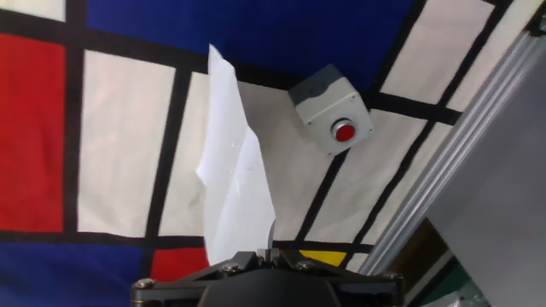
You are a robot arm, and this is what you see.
Straight-line distance, the surface at (506,94) to the surface at (338,20): 32.9 centimeters.
In the depth comparison of the surface at (525,238) and the surface at (20,267), the closer one is the surface at (20,267).
The camera is separated from the surface at (512,174) by 77.0 centimeters.
As for the surface at (311,227) and the surface at (338,20), the farther away is the surface at (311,227).
The range from the camera to the surface at (90,281) is 64.3 centimeters.
The camera's distance to the surface at (506,94) comes out to 61.7 centimeters.
